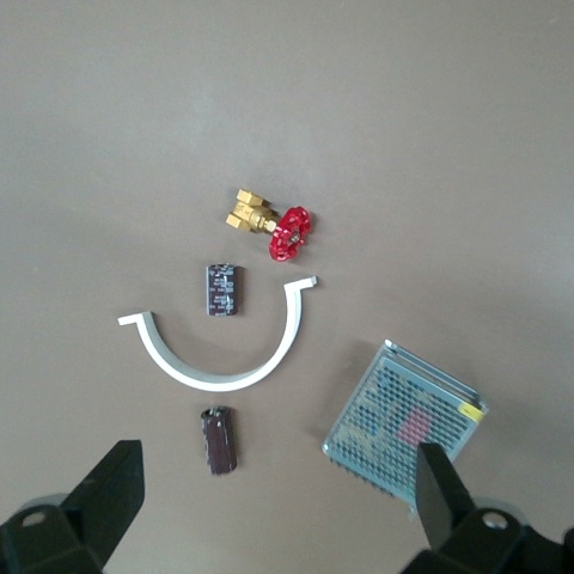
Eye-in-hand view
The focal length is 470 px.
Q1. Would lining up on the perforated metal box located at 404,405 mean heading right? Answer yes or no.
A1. Yes

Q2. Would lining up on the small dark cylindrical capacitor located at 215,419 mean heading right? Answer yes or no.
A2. No

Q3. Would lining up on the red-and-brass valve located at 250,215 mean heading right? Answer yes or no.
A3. No

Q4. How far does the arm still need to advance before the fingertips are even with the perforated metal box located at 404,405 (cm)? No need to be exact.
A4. About 24 centimeters, forward only.

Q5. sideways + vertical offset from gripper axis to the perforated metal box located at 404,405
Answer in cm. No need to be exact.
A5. Move 9 centimeters right and 6 centimeters down.

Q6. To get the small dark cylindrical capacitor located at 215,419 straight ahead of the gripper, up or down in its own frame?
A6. It's down.

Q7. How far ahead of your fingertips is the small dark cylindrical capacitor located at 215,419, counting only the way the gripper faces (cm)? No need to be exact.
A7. 29 centimeters from the fingertips.

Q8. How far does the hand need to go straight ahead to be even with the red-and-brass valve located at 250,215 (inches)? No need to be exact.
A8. Approximately 10 inches.

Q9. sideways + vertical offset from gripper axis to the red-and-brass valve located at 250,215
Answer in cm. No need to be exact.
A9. Move the gripper 4 centimeters left and 11 centimeters up.

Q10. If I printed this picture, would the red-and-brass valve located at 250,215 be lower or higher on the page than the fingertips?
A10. In the picture, the red-and-brass valve located at 250,215 appears higher than the fingertips.

